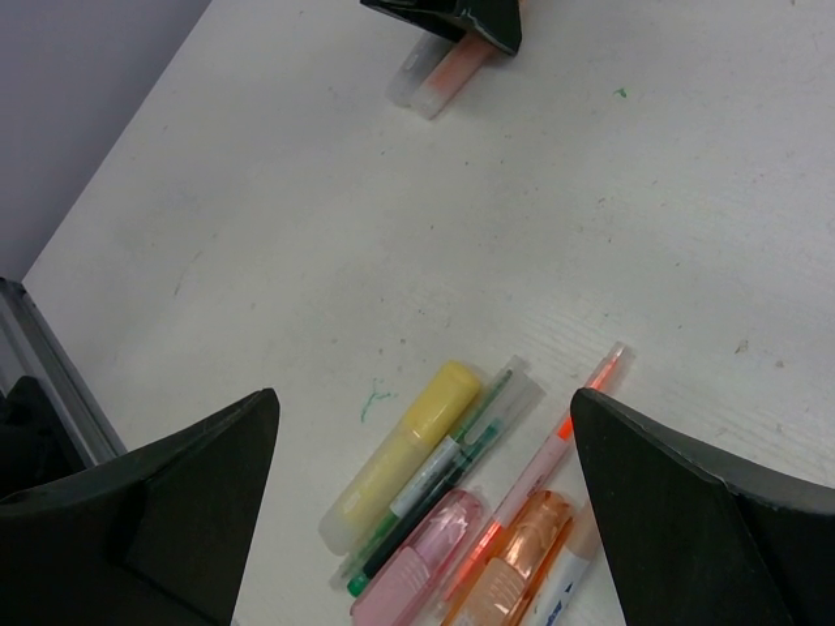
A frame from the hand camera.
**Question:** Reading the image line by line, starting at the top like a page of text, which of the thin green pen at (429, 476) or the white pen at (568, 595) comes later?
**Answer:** the white pen

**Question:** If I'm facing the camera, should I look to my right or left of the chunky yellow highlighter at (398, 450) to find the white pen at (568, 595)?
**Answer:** left

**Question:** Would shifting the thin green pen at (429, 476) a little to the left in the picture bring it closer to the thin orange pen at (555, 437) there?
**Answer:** no

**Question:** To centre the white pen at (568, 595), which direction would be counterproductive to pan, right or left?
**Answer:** left

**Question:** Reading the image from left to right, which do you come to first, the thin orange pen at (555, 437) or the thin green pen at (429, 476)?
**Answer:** the thin green pen

